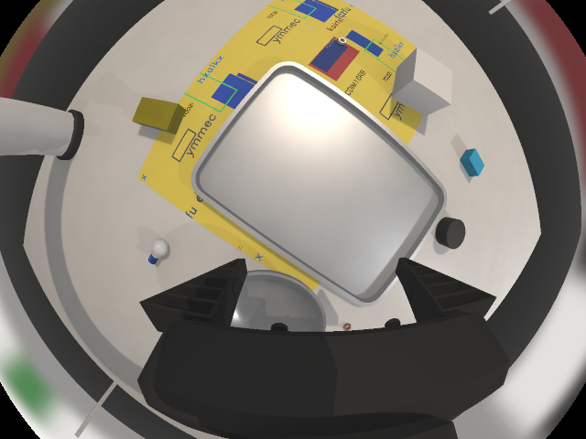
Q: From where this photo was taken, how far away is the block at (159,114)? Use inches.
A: 7.2
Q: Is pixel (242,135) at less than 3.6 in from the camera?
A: no
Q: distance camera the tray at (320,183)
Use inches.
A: 8.8
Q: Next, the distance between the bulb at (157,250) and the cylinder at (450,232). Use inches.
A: 14.3
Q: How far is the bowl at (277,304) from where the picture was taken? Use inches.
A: 9.5
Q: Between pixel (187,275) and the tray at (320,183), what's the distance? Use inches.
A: 7.9
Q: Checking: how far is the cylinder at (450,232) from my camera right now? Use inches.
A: 8.4
